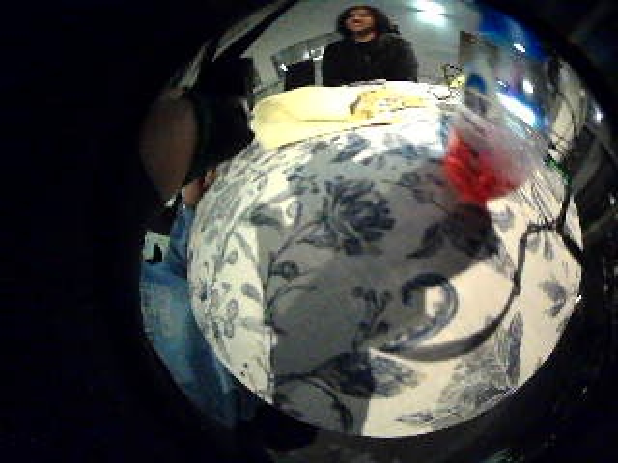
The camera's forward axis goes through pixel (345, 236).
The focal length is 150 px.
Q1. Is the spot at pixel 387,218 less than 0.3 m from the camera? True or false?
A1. True

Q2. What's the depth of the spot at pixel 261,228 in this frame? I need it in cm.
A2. That's 14.4 cm.

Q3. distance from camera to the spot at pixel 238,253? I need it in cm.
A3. That's 13.8 cm.

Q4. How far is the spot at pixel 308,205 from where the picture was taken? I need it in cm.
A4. Roughly 14.2 cm.

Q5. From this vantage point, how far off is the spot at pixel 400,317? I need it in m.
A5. Around 0.084 m.

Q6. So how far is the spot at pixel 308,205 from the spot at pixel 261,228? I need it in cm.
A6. 5.7 cm

